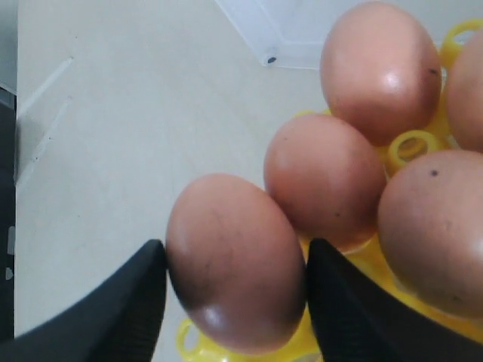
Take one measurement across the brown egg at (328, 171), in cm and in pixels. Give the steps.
True size ≈ 4.1 cm
Opposite edges: (304, 234), (348, 123)
Apparent size = √((348 − 304)² + (234 − 123)²) = 119 px
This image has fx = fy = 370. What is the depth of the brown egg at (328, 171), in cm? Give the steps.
Distance = focal length × true size ÷ apparent size = 370 × 4.1 ÷ 119 = 12.7 cm
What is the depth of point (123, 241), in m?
0.262
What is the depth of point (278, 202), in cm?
12.9
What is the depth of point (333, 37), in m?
0.143
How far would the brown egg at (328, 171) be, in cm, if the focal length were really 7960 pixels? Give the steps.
Distance = focal length × true size ÷ apparent size = 7960 × 4.1 ÷ 119 = 274.3 cm
